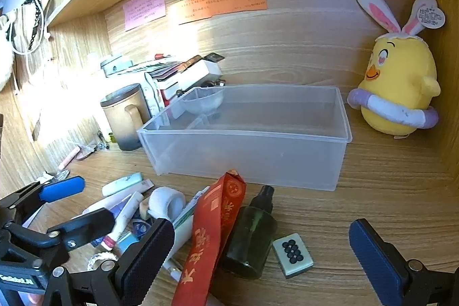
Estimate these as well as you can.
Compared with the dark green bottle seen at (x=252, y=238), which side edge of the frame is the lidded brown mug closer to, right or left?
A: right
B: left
B

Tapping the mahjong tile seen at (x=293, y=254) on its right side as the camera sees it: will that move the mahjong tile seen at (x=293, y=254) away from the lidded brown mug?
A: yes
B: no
B

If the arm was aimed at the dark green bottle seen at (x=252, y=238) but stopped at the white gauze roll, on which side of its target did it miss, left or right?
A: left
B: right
A

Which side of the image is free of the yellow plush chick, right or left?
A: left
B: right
A

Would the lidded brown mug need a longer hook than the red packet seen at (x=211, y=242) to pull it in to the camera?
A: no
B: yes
B

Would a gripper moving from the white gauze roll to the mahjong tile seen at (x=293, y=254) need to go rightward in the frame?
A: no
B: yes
B

